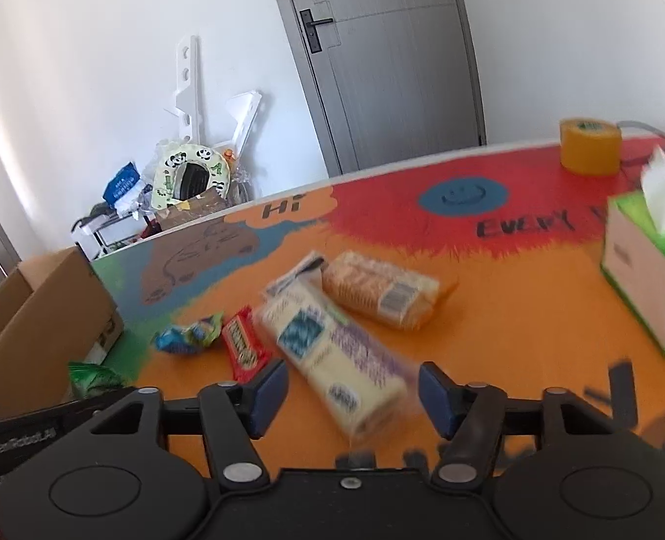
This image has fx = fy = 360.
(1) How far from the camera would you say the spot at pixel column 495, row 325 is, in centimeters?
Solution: 21.0 cm
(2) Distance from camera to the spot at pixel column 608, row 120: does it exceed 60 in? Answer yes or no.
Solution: no
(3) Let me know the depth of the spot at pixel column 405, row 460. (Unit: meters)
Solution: 0.158 m
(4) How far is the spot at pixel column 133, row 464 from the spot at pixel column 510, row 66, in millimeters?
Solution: 1562 mm
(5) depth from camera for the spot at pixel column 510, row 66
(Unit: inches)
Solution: 45.3 in
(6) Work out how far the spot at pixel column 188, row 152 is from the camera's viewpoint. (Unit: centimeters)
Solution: 146.4 cm
